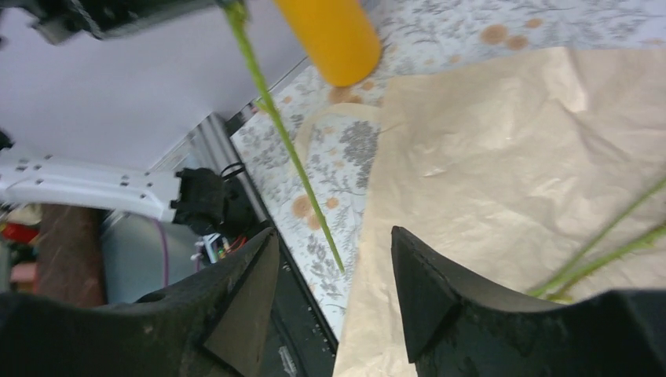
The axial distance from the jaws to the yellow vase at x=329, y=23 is 0.434 meters.
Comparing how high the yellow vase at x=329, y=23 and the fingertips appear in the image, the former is higher.
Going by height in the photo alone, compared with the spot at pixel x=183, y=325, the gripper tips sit higher.
